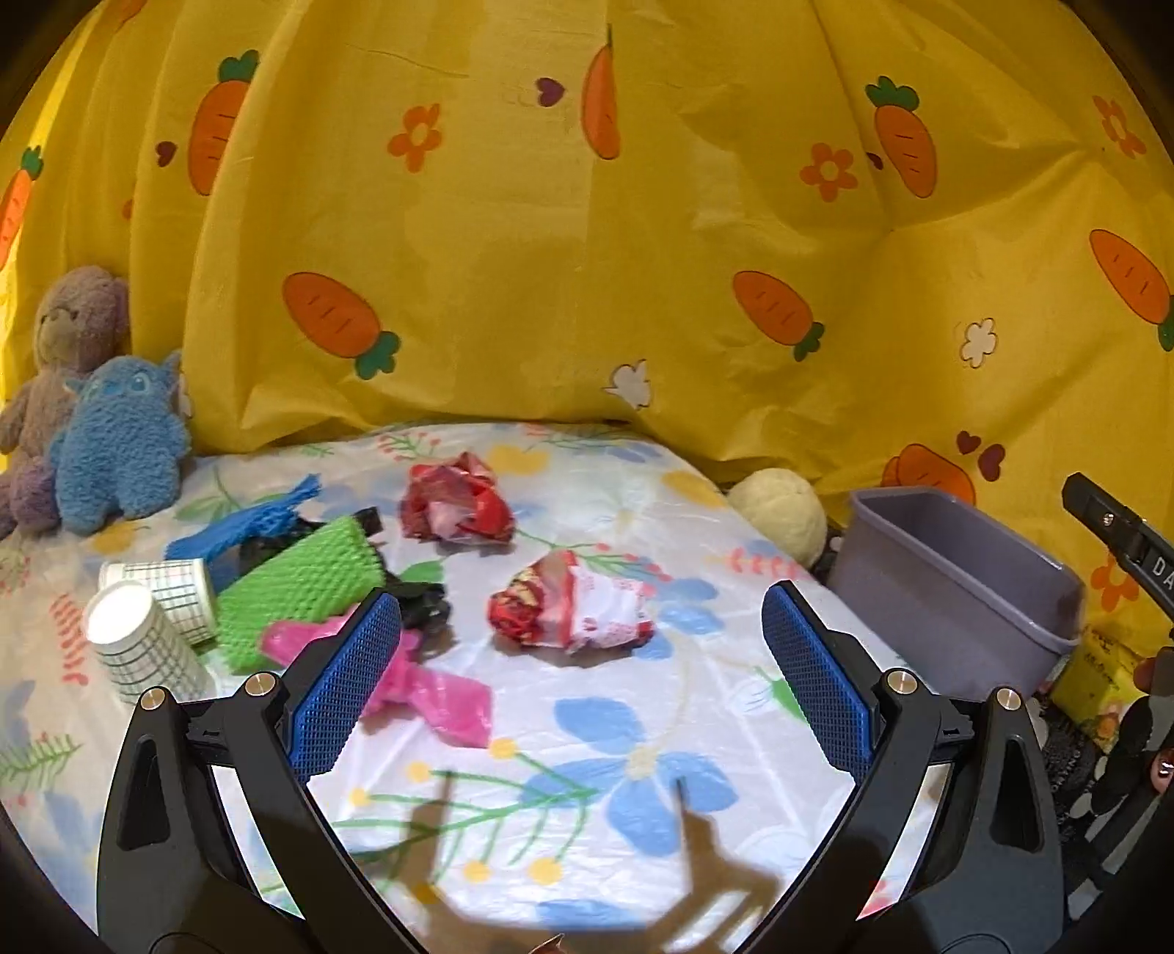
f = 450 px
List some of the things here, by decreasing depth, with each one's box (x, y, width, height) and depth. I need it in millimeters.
cream plush ball: [728, 468, 99, 100]; 474 mm
red crumpled wrapper: [400, 452, 115, 93]; 314 mm
red white candy wrapper: [488, 550, 166, 103]; 240 mm
pink plastic bag: [260, 613, 232, 135]; 186 mm

